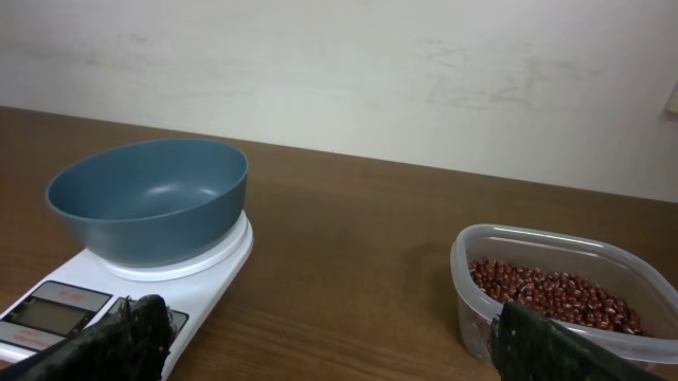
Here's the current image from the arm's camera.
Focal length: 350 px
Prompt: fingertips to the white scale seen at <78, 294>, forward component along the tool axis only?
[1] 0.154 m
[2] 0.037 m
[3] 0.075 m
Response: [1]

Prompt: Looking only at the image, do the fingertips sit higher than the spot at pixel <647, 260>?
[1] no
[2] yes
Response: [1]

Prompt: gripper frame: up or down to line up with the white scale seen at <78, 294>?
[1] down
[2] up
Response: [1]

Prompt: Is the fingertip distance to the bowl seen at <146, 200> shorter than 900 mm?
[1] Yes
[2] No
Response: [1]

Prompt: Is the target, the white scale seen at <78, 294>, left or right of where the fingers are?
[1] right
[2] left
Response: [2]

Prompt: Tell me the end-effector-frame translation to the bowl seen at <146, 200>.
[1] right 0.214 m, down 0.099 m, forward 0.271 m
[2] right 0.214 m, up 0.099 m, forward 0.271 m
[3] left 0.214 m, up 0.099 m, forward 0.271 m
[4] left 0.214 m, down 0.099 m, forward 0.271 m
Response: [4]

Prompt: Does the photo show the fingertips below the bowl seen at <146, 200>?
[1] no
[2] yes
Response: [2]

